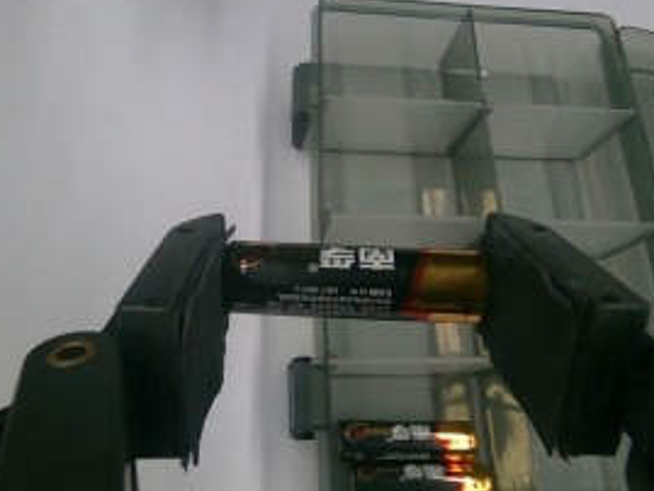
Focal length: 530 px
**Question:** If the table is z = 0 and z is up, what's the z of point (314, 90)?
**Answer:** About 4 cm.

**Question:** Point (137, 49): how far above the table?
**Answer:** About 0 cm.

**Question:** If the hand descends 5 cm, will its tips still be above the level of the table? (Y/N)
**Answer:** Y.

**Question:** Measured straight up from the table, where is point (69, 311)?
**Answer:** About 0 cm.

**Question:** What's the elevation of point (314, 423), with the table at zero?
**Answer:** About 4 cm.

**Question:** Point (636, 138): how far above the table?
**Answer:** About 4 cm.

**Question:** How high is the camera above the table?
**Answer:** About 21 cm.

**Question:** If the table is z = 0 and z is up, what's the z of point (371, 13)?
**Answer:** About 4 cm.

